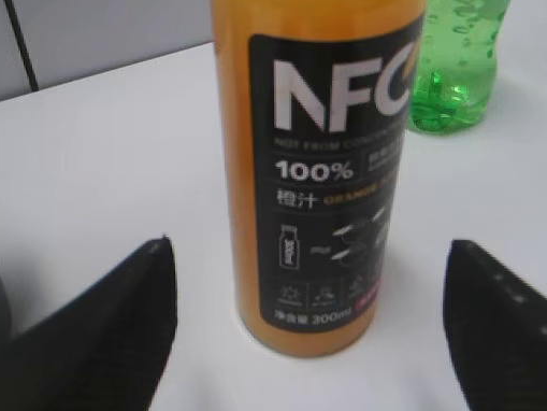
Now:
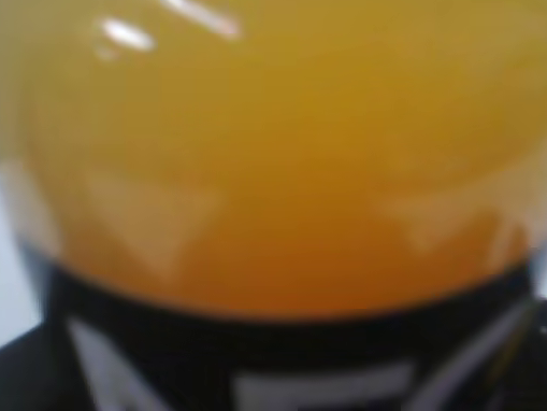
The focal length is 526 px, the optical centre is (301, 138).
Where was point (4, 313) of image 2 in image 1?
[140, 154]
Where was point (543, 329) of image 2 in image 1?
on the gripper
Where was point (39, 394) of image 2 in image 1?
on the gripper
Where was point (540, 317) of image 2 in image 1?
on the gripper
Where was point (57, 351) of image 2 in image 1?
on the gripper
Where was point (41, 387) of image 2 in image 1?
on the gripper
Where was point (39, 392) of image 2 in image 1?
on the gripper
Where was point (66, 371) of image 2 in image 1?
on the gripper
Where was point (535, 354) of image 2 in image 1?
on the gripper
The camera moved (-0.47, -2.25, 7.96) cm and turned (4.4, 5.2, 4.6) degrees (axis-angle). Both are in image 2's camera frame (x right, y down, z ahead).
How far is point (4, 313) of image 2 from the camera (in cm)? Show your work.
Match in image 1: (140, 154)
Lens distortion: small
Corrected for the turn = (140, 154) rotated by (-4.4, -5.2, -4.6) degrees = (89, 211)
Disparity in y = 211 − 313 = -102 px
Pixels from centre = 211 − 138 = 73 px
Depth = (focal length × move down − pixels from centre × move ahead) / disparity = (526 × (-2.25) − 73 × 7.96) / (-102) = (-1183.5 − 581.08) / (-102) = -1764.58 / (-102) = 17.3 cm
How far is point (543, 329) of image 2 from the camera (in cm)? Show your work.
Match in image 1: it moves with the camera, so can't triangulate
Depth by eye ≈ 8.1 cm
